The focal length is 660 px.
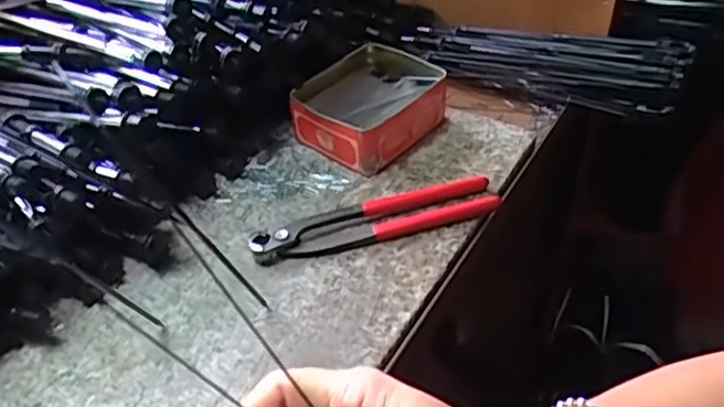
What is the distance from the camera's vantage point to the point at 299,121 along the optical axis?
590 mm

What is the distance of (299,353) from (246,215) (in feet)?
0.486

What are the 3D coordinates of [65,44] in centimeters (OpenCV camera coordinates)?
(-25.1, -13.4, 55.6)

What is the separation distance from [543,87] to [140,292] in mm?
422

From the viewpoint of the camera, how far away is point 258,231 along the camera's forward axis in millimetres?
530

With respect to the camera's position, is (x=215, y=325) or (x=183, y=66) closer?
(x=215, y=325)

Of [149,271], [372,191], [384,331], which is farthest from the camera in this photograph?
[372,191]

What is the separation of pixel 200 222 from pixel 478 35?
373 mm

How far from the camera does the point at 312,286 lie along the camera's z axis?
0.486 metres

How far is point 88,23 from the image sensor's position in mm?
586

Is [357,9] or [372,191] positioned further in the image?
[357,9]

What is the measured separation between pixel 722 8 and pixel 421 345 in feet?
2.509

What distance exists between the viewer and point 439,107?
616 mm

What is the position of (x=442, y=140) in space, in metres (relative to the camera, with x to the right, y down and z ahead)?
(0.073, -0.057, 0.602)

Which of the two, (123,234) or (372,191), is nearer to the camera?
(123,234)

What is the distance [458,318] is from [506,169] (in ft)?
2.055

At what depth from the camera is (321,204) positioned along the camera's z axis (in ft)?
1.792

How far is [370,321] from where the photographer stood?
459mm

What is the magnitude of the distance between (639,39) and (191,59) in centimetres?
42.6

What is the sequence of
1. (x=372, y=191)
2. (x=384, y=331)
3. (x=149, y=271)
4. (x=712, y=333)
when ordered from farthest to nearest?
(x=712, y=333)
(x=372, y=191)
(x=149, y=271)
(x=384, y=331)

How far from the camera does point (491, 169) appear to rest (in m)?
0.572

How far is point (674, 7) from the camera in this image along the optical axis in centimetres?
65.5

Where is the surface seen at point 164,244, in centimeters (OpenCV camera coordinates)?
(-14.9, 3.1, 50.0)
